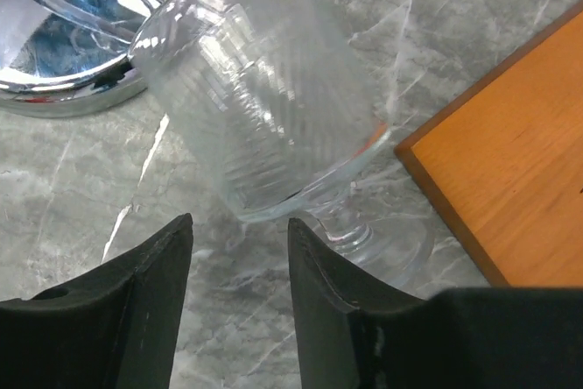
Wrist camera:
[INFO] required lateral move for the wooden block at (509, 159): Right.
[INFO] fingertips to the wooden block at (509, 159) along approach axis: 3.0 centimeters.
